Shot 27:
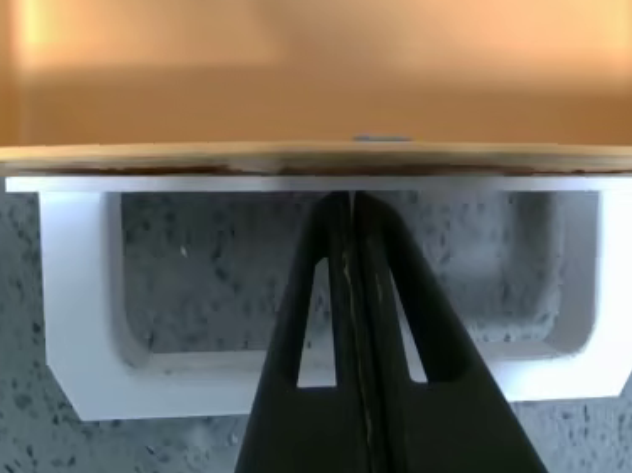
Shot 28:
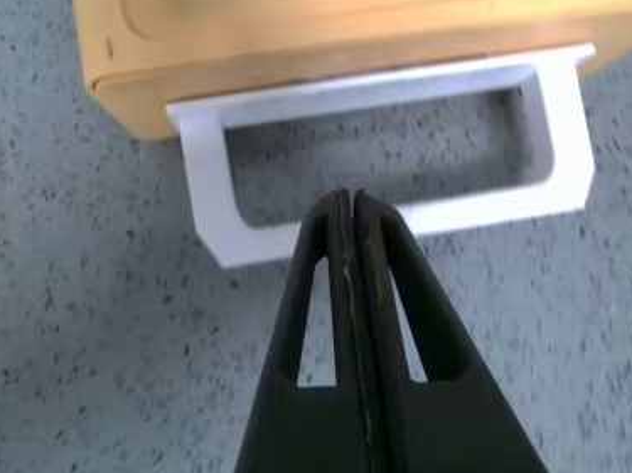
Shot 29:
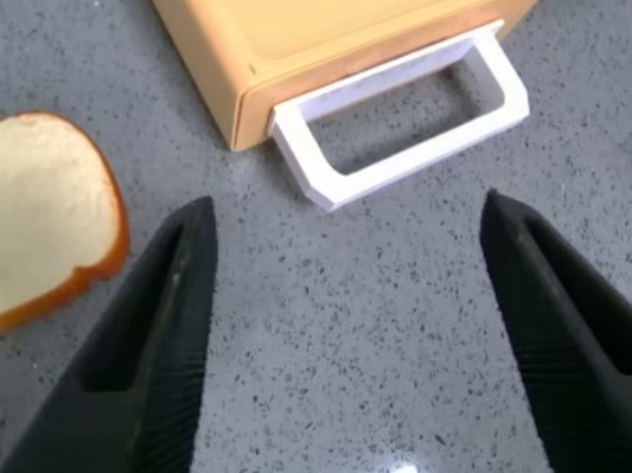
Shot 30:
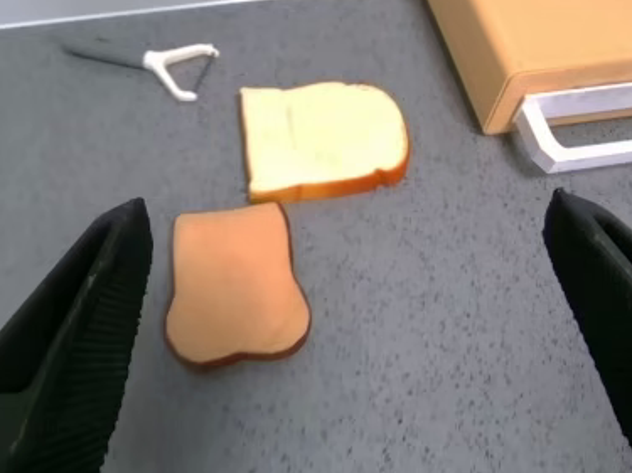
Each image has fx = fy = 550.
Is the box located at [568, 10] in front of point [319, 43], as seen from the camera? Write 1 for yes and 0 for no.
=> 1
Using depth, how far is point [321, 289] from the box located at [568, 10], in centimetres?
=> about 30.1 centimetres
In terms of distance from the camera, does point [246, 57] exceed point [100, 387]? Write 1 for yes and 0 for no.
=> 1
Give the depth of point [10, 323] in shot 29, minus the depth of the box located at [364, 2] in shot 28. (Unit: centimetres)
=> 10.1 centimetres
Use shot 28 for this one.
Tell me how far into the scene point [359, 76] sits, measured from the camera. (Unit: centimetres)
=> about 18.0 centimetres
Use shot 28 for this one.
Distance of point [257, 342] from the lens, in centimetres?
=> about 22.6 centimetres
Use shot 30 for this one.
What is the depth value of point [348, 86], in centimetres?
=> about 46.3 centimetres
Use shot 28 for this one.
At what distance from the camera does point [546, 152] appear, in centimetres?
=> about 20.3 centimetres
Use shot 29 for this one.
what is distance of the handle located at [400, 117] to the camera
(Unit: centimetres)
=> about 34.5 centimetres
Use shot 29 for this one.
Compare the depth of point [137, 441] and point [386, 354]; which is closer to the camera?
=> point [137, 441]
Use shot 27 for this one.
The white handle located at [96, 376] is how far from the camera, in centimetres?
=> about 12.9 centimetres
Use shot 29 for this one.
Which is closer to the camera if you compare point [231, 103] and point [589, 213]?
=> point [231, 103]
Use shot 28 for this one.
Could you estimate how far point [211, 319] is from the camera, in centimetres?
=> about 22.5 centimetres
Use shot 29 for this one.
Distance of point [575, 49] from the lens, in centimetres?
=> about 39.0 centimetres
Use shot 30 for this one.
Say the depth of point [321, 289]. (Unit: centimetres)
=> about 39.6 centimetres
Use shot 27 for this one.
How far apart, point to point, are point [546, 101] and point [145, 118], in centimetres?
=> about 10.8 centimetres
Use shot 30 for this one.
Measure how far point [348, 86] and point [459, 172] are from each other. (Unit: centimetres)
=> about 11.8 centimetres
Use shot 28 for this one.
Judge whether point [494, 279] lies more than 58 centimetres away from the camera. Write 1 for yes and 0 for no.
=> 0
